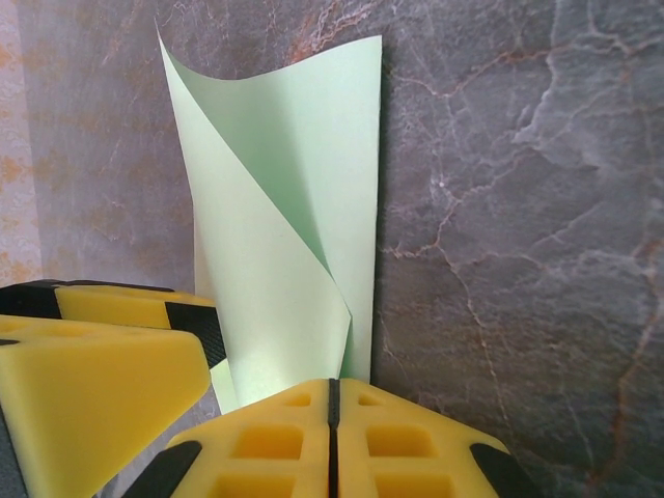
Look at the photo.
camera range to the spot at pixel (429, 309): 7.9 centimeters
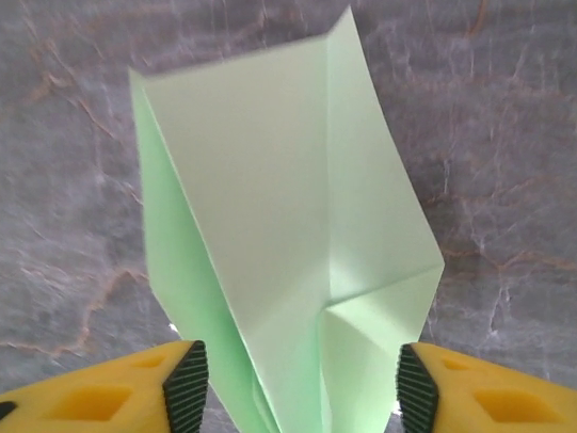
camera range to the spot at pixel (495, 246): 14.2 centimeters
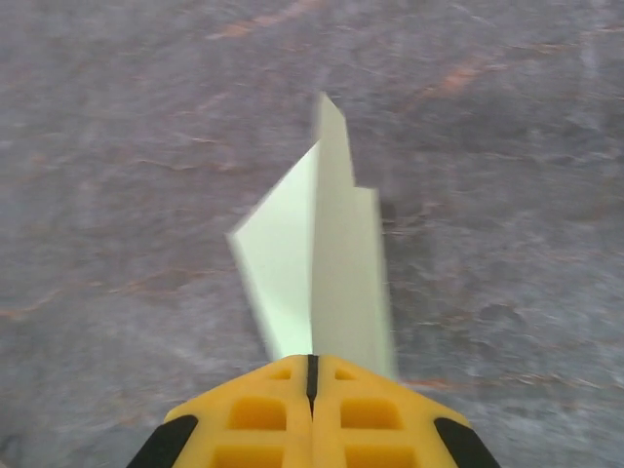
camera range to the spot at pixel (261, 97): 26.3 centimeters
